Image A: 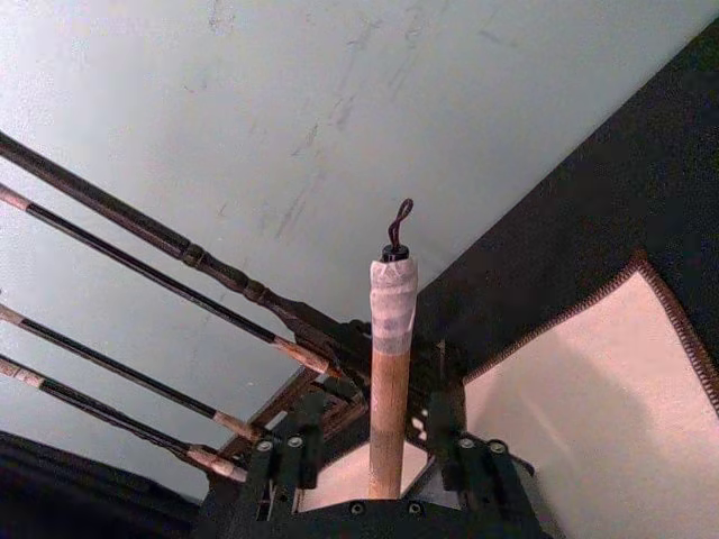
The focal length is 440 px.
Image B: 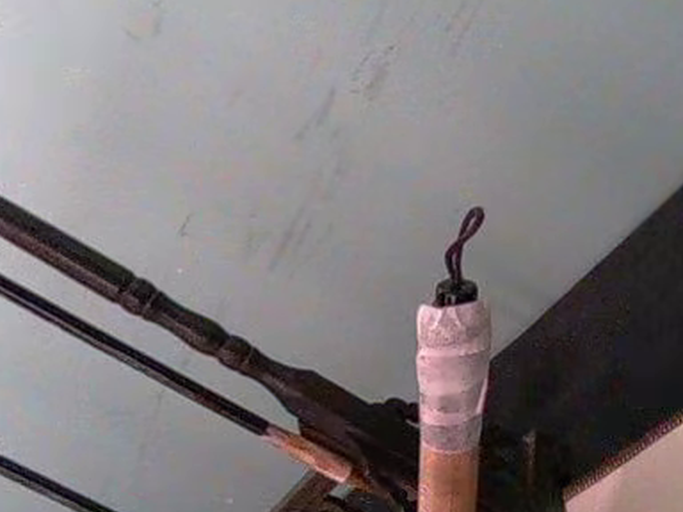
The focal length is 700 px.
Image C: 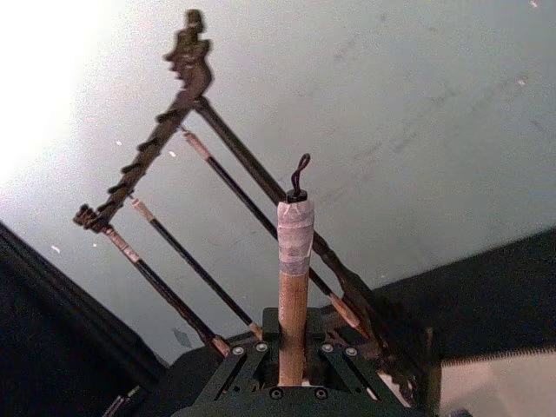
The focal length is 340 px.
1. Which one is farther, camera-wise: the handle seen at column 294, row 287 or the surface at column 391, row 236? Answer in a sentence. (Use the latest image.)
Of the pair the handle seen at column 294, row 287 and the surface at column 391, row 236, the one farther out is the surface at column 391, row 236.
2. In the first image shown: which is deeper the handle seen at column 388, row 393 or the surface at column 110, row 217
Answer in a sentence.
Of the pair the handle seen at column 388, row 393 and the surface at column 110, row 217, the one farther out is the surface at column 110, row 217.
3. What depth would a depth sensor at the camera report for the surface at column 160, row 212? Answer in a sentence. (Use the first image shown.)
The surface at column 160, row 212 is at a depth of 0.468m.
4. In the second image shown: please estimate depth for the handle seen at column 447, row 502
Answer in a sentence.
Looking through the camera, the handle seen at column 447, row 502 is about 0.145m away.
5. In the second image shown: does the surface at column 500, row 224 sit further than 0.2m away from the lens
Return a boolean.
true
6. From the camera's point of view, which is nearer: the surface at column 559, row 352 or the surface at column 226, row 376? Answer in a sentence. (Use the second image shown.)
Of the surface at column 559, row 352 and the surface at column 226, row 376, the camera is closer to the surface at column 559, row 352.
